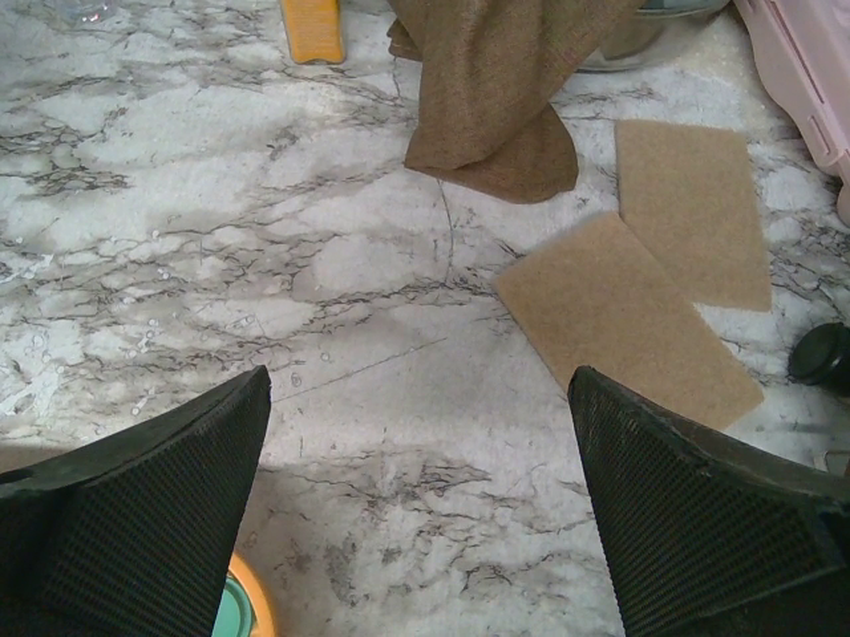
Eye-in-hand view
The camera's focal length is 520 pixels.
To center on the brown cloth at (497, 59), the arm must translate right.
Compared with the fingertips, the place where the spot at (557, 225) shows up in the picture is higher.
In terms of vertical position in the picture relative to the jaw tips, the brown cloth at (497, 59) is further up.
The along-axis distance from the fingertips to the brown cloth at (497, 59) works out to 8.5 inches.
